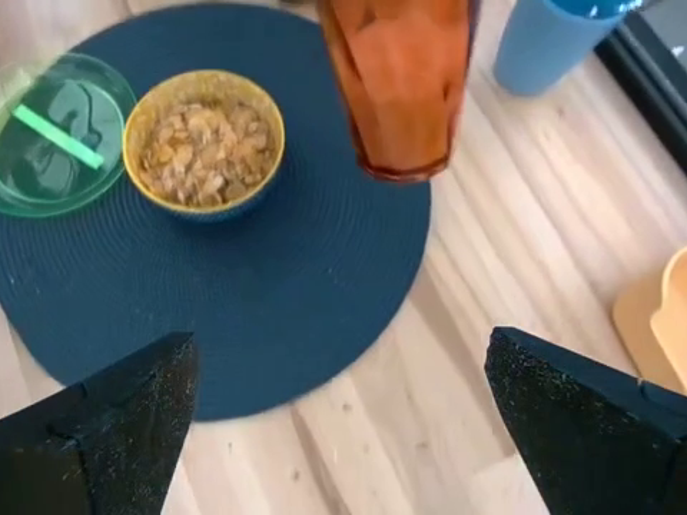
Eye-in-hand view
**Question:** the spot at (65, 72) further from lens than the spot at (234, 491)
Answer yes or no.
**Answer:** Yes

**Question:** what is distance of the small blue cup at (554, 42) to the camera
Report lengths in metres.
**Answer:** Around 0.368 meters.

**Question:** Estimate how far from the lens the spot at (173, 180) is. Report lengths in metres.
**Answer:** That's 0.333 meters.

**Question:** Could you check if the spot at (90, 365) is closer to the camera than 0.81 meters? Answer yes or no.
**Answer:** Yes

**Question:** The spot at (96, 462) — depth? Report lengths in metres.
**Answer:** It's 0.062 meters away.

**Question:** Checking: how far is the spot at (408, 57) from my camera right now? Report lengths in metres.
**Answer:** Around 0.227 meters.

